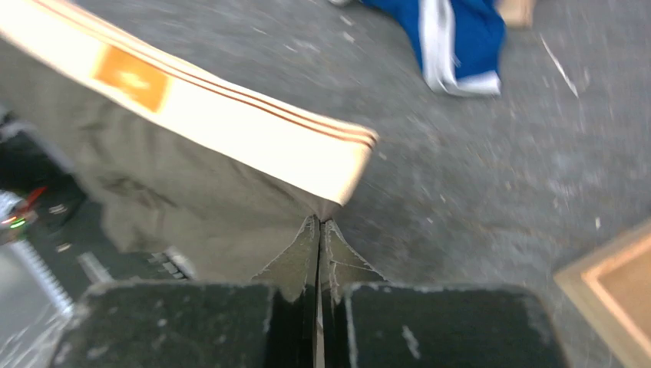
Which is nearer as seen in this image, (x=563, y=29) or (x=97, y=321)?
(x=97, y=321)

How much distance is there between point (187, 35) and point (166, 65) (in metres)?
0.34

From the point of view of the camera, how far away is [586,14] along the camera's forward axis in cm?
32.4

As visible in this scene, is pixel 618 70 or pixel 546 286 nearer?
pixel 546 286

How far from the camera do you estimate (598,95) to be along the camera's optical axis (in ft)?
0.99

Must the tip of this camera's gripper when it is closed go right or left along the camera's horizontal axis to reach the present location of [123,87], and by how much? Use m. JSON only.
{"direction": "left", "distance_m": 0.114}

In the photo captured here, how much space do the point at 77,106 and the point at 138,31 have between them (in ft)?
1.23

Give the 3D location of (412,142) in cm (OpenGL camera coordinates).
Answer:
(9.0, 4.4, -33.7)

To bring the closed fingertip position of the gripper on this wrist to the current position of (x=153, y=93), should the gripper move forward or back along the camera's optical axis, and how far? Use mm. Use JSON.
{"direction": "forward", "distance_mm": 35}

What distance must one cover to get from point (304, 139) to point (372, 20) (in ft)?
0.98

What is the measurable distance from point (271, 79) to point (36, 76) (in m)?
0.24

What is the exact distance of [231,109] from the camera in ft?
0.56

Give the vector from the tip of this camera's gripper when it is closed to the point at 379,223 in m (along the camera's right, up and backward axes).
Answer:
(0.056, -0.021, -0.174)

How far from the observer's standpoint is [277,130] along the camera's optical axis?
0.16 meters

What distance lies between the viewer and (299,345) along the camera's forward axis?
57mm

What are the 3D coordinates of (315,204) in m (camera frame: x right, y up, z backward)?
(-0.004, -0.009, -0.152)

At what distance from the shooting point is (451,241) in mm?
301

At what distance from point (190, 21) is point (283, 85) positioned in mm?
203

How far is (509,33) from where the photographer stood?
1.115 feet

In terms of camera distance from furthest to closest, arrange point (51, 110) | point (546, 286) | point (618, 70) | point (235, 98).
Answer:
point (618, 70), point (546, 286), point (51, 110), point (235, 98)

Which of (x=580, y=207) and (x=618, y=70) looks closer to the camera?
(x=580, y=207)

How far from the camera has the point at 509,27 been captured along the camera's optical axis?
1.118 feet

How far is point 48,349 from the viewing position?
0.39 m

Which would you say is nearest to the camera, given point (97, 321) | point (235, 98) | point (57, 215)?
point (97, 321)

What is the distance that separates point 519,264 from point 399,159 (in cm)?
14.1

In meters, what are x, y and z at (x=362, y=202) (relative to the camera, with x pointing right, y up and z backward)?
(0.039, -0.017, -0.334)

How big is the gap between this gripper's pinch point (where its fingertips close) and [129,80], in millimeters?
139
